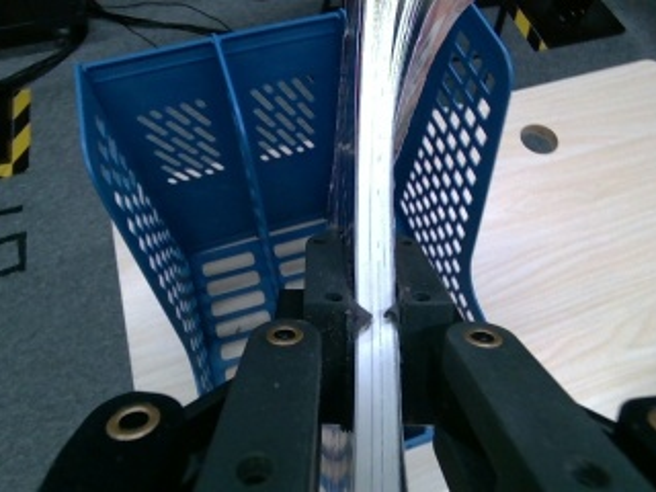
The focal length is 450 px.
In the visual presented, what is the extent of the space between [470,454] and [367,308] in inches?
1.12

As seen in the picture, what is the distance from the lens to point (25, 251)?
118.5 centimetres

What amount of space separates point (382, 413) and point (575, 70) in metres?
1.77

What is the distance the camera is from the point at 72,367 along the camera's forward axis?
1.06 m

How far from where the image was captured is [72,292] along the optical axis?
44.87 inches

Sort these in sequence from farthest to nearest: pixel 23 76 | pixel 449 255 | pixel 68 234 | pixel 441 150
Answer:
pixel 23 76
pixel 68 234
pixel 449 255
pixel 441 150

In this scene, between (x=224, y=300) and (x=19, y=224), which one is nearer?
(x=224, y=300)

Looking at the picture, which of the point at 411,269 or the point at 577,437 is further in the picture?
the point at 411,269

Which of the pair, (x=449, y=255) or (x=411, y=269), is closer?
(x=411, y=269)

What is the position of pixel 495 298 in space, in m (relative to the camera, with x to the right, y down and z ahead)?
(0.184, 0.058, 0.492)

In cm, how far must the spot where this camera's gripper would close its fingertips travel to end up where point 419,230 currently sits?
37.9

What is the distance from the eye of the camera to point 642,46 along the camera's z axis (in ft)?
5.13

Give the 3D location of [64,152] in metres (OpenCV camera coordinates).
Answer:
(-0.799, -0.283, 1.330)

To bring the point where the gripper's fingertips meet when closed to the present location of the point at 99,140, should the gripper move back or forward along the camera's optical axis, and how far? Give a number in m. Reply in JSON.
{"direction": "forward", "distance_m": 0.143}

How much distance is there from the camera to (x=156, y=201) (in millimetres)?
386

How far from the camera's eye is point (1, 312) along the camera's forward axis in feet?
3.65

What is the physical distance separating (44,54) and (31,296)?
89.9 centimetres

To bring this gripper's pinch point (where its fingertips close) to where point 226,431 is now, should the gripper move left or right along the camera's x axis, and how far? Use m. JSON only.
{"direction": "left", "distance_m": 0.020}

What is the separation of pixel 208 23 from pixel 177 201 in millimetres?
1485

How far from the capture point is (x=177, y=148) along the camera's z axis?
1.146 ft

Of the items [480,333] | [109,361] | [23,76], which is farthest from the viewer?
[23,76]

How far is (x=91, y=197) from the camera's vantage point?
1262 millimetres

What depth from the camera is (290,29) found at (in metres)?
0.29

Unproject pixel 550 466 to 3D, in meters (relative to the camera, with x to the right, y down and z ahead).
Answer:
(0.025, 0.025, 0.050)

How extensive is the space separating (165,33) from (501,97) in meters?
1.63

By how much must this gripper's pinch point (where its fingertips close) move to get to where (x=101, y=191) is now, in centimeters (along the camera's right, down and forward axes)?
(-13.1, -3.7, 12.5)

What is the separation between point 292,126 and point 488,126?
6.10 inches
